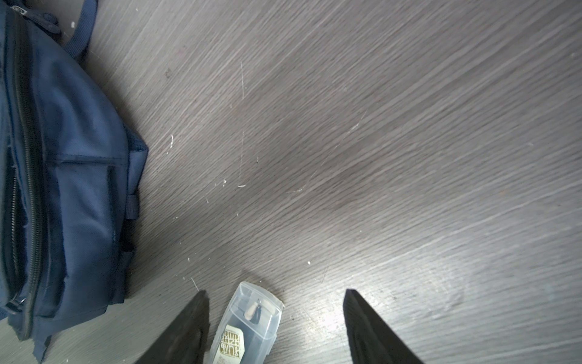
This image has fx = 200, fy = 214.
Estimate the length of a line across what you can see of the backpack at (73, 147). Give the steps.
Actual size ≈ 30.4 cm
Edges: (73, 35), (73, 325)
Apparent size = 325 − 35 = 290 px
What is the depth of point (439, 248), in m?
0.126
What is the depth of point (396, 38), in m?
0.130
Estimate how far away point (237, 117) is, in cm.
17.8
